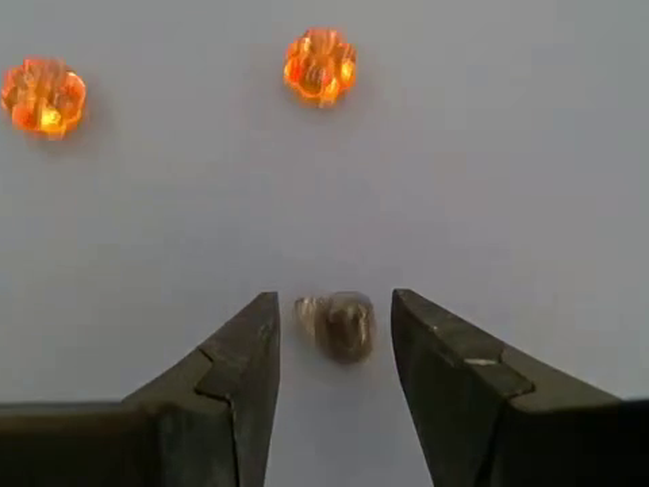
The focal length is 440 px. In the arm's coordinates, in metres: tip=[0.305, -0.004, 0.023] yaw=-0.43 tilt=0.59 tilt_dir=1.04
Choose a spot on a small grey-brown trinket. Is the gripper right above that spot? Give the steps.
Small grey-brown trinket: pixel (337, 325)
Going straight down, the gripper lands at: (325, 319)
Gap right in the image ≈ 0.003 m
Gap up in the image ≈ -0.002 m
Image right, in the arm's axes = (cos(yaw), sin(yaw)) = (cos(-0.43), sin(-0.43)) = (0.909, -0.417)
Image up, in the arm's axes = (-sin(yaw), cos(yaw)) = (0.417, 0.909)
Move = gap right × image right + gap up × image up = 0.003 × (0.909, -0.417) + (-0.002) × (0.417, 0.909) = (0.002, -0.003) m
Goal = tip + move = (0.305, -0.004) + (0.002, -0.003) = (0.307, -0.007) m
Length of the move = √(0.002² + (-0.003)²) = 0.004 m
Lined up (within 0.02 m)? 0.004 < 0.02, so yes
